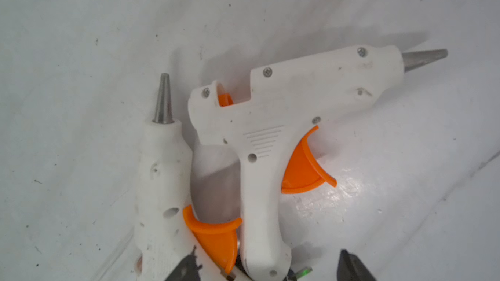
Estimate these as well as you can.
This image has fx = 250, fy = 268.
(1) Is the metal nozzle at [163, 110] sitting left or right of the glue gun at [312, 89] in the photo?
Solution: left
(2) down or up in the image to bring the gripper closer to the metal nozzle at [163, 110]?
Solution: up
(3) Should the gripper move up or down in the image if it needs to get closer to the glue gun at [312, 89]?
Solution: up
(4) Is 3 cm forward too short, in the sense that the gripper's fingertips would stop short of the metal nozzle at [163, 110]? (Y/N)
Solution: Y
